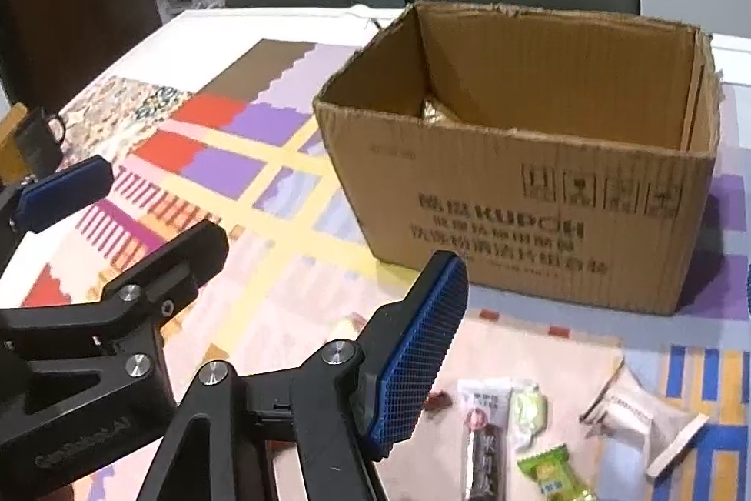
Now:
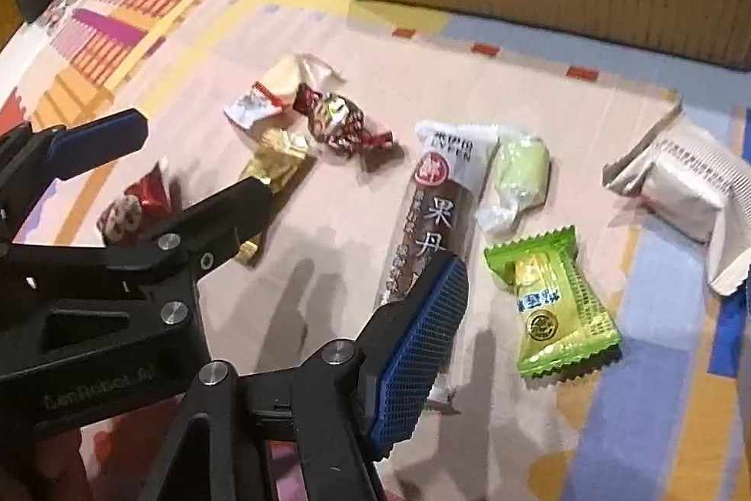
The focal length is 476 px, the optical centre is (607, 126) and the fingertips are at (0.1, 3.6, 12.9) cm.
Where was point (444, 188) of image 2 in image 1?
[486, 429]
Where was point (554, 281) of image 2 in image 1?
[559, 476]
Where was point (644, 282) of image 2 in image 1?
[609, 468]
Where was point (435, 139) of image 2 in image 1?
[474, 398]
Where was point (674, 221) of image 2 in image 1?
[622, 438]
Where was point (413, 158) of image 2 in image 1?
[461, 409]
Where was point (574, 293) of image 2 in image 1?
[570, 481]
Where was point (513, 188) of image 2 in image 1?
[526, 423]
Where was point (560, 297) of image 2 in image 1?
[563, 484]
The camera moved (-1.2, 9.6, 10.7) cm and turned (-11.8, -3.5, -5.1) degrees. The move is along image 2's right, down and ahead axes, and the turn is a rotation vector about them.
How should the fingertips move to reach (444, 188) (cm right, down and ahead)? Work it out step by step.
Match in image 1: (486, 429)
Lens distortion: too large to triangulate
Depth by eye ≈ 15.4 cm
Right of the camera ≈ -5.5 cm
Down from the camera ≈ 2.1 cm
From the fingertips = (right, down, depth) - fingertips = (-5.5, 2.1, 15.4) - (0.1, 3.6, 12.9) = (-5.6, -1.5, 2.5) cm
Between the fingers? no
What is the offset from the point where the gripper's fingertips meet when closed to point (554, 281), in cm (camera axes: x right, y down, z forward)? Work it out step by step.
Match in image 1: (559, 476)
Lens distortion: too large to triangulate
Depth by eye ≈ 13.8 cm
Right of the camera ≈ -1.6 cm
Down from the camera ≈ 4.7 cm
From the fingertips = (right, down, depth) - fingertips = (-1.6, 4.7, 13.8) - (0.1, 3.6, 12.9) = (-1.7, 1.1, 0.9) cm
Between the fingers? maybe
